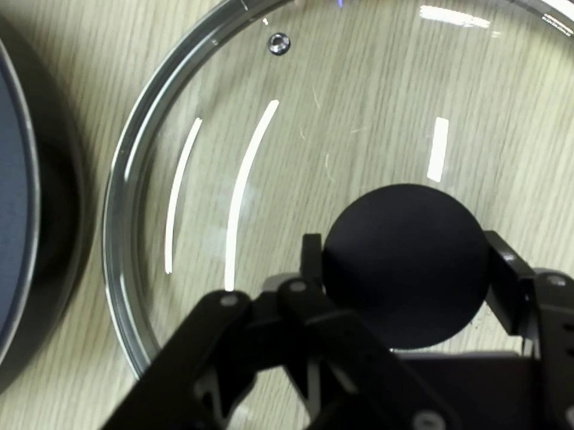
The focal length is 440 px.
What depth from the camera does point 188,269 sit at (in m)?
0.243

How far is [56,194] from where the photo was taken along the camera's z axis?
0.669 feet

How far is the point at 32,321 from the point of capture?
0.203 m

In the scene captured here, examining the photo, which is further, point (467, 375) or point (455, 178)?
point (455, 178)

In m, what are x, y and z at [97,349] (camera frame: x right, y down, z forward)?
(-0.105, 0.075, 0.253)

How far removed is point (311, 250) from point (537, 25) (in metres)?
0.167

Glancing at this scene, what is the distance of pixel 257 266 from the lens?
235 millimetres

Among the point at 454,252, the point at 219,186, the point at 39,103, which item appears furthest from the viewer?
the point at 219,186

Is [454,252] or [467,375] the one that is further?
[454,252]

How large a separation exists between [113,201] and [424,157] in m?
0.154

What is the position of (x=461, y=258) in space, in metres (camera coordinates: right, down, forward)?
(0.059, 0.015, 0.143)

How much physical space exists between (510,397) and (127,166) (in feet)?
0.609

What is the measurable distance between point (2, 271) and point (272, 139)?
6.70 inches

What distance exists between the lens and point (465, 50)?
0.213 metres

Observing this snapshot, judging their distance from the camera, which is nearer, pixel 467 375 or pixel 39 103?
pixel 467 375

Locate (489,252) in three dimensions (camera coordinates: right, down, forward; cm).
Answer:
(7.0, 1.3, 14.6)

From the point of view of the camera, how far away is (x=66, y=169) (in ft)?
0.706

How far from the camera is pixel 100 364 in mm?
253

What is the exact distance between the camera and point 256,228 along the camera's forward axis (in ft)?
0.771

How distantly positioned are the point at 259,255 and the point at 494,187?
12.6 centimetres

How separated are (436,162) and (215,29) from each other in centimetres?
12.6

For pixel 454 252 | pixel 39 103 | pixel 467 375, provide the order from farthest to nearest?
1. pixel 39 103
2. pixel 454 252
3. pixel 467 375

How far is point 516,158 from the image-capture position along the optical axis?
0.209 meters
